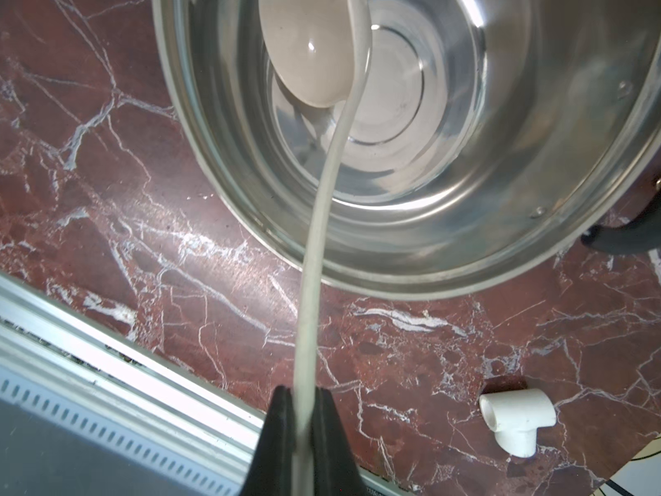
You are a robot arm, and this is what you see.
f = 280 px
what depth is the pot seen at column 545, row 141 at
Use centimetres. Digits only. 19.8
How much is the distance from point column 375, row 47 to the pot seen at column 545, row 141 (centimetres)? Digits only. 14.4
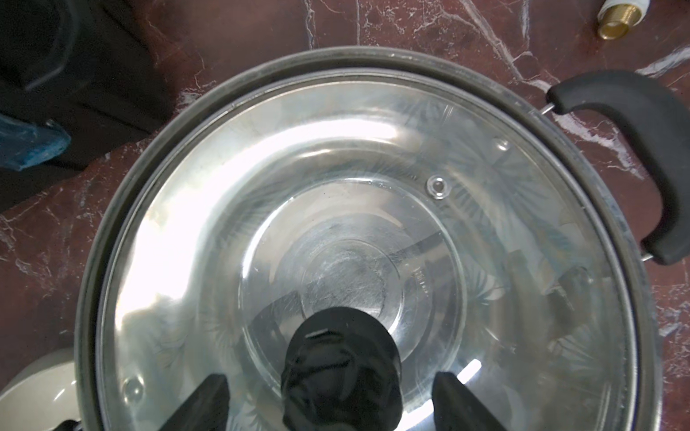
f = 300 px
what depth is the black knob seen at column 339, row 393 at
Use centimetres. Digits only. 8.9
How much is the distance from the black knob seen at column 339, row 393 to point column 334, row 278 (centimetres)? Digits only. 16.3
